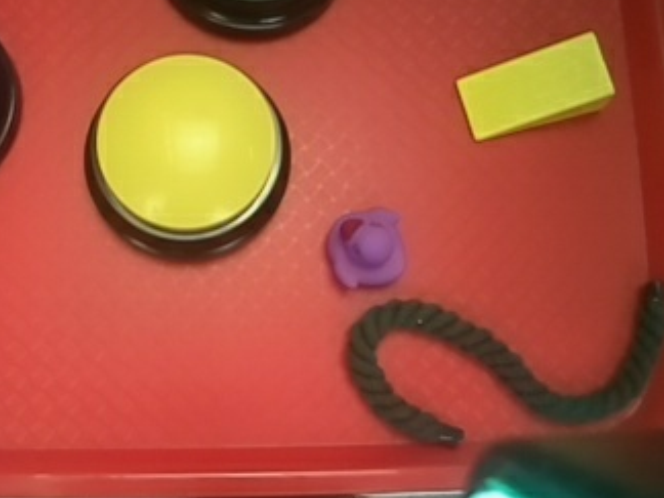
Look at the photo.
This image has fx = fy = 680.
Estimate how far from the lens the yellow wedge at pixel x=537, y=85 is. I need it in millimetres. Leave out the unit. -> 319
Report the depth value at the point at pixel x=365, y=246. I need it in millimetres. Leave out the unit. -> 283
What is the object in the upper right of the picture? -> It is a yellow block that looks a bit like a wedge.
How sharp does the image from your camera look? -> The image is somewhat soft and grainy, though the main objects are still easy to make out.
how far apart the red tray at pixel x=9, y=398 and the yellow wedge at pixel x=537, y=85
I need it in millimetres. Leave out the unit. -> 270
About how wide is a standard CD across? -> A standard CD is about 12 centimetres across.
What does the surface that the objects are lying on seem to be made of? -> Textured red plastic
